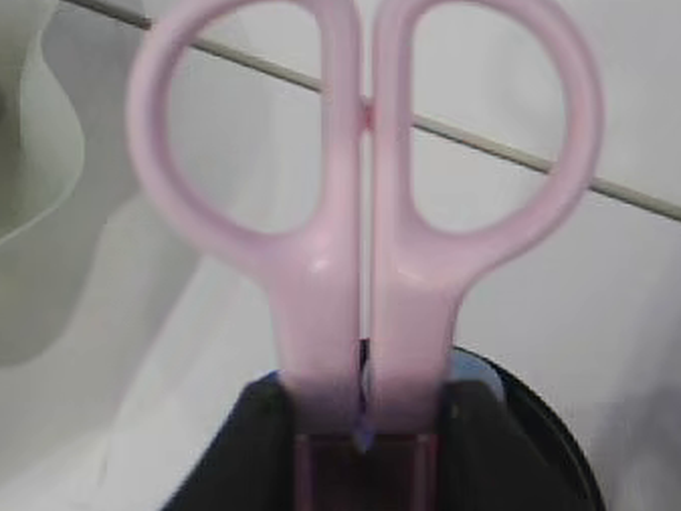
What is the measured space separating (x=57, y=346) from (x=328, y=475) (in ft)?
0.798

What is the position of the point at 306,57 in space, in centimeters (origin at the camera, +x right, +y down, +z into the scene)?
(-1.3, -7.3, 36.2)

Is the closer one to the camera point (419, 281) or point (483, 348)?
point (419, 281)

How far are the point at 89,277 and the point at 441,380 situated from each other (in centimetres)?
25.2

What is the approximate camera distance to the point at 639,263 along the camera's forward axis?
0.307 metres

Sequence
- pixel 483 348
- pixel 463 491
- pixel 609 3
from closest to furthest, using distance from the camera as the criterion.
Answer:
pixel 463 491
pixel 483 348
pixel 609 3

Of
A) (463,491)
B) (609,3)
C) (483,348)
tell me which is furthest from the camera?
(609,3)

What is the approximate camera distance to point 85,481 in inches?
12.52

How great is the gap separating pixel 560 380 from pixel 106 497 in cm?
14.4

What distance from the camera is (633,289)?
30.4 cm

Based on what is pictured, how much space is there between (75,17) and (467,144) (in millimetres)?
166

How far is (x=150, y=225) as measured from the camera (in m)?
0.348

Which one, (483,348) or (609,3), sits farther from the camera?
(609,3)

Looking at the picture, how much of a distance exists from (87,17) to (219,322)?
0.470 feet

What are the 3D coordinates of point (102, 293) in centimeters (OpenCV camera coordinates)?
(-8.1, 1.3, 34.2)

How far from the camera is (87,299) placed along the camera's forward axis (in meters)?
0.342

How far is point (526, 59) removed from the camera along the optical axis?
342mm

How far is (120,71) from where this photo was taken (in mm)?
376

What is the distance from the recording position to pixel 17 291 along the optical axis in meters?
0.347

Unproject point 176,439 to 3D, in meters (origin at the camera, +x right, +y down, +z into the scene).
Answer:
(-0.051, 0.057, 0.317)

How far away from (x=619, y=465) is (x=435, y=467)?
0.621 ft

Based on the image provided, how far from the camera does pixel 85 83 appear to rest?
0.377 metres

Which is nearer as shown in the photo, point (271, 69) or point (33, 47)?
point (33, 47)
